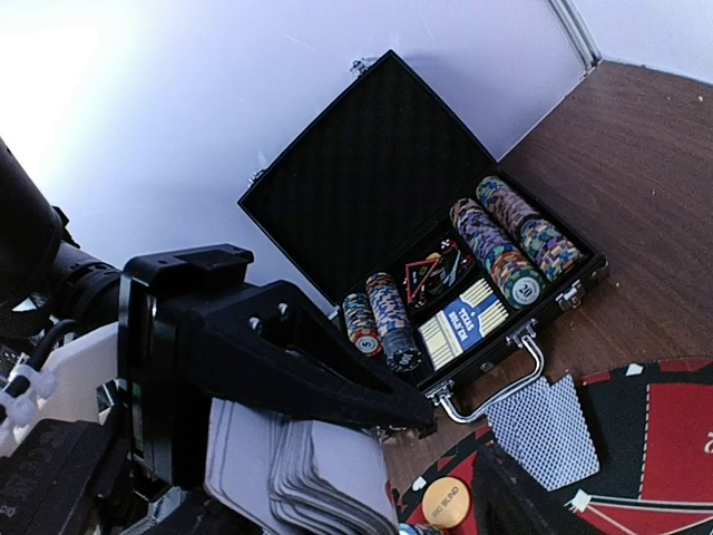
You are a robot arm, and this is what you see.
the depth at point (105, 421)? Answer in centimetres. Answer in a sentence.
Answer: From the viewpoint of this photo, point (105, 421) is 9.6 centimetres away.
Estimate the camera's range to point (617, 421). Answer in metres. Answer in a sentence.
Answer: The distance between the lens and point (617, 421) is 0.224 metres.
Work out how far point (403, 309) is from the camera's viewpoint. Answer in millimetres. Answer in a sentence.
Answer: From the viewpoint of this photo, point (403, 309) is 442 millimetres away.
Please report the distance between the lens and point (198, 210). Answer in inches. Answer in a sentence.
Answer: The z-distance from the camera to point (198, 210) is 20.9 inches.
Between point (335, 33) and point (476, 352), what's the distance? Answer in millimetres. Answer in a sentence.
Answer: Point (476, 352) lies at a distance from point (335, 33) of about 425 millimetres.
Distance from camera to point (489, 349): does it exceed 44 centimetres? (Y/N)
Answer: N
